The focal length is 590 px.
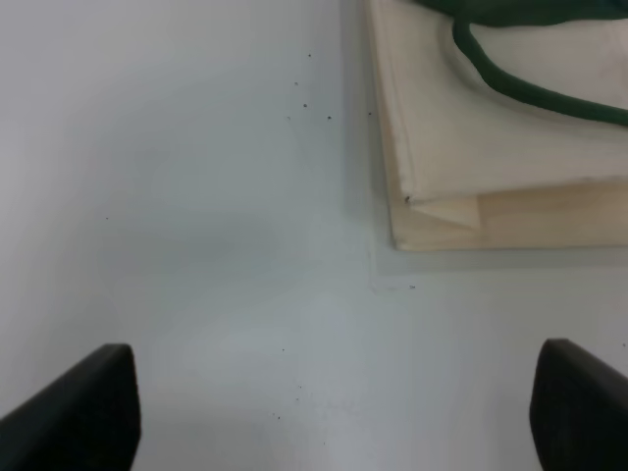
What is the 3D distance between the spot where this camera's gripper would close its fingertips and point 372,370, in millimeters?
243

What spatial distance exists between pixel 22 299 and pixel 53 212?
0.068 m

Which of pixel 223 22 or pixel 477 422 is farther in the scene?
pixel 223 22

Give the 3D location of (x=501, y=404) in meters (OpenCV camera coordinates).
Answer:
(0.107, 0.097, 0.350)

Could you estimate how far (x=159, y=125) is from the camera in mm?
461

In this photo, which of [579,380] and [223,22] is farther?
[223,22]

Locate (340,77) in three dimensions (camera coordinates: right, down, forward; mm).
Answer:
(18, -133, 488)

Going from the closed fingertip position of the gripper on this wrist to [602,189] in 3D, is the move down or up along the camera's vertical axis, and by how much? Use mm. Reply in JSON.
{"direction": "up", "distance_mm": 62}

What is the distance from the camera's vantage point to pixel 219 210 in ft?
1.378

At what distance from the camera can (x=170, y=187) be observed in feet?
1.410

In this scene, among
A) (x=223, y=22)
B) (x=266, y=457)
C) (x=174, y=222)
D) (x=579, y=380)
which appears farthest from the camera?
(x=223, y=22)

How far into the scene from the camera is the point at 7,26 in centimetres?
52.2

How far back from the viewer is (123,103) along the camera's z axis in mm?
473

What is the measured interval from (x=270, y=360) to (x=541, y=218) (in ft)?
0.656

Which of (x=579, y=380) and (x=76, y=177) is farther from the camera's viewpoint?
(x=76, y=177)

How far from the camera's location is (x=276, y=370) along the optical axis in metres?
0.359

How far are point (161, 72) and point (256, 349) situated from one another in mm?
257

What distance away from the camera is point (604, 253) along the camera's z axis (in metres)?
0.406

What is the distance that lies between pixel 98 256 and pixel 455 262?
0.239 meters

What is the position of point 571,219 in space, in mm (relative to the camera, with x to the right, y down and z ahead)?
(165, -13, 392)

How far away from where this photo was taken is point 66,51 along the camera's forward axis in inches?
19.84

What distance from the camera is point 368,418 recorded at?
0.345m

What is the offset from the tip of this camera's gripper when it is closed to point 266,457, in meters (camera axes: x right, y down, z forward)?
(-0.033, 0.091, 0.208)

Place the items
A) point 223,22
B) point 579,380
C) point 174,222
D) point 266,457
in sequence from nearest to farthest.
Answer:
point 579,380 < point 266,457 < point 174,222 < point 223,22

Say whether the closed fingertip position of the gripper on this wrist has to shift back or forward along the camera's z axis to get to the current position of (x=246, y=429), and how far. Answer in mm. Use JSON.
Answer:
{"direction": "forward", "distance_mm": 216}

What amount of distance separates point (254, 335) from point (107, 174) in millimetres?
169

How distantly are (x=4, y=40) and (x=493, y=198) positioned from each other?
1.396ft
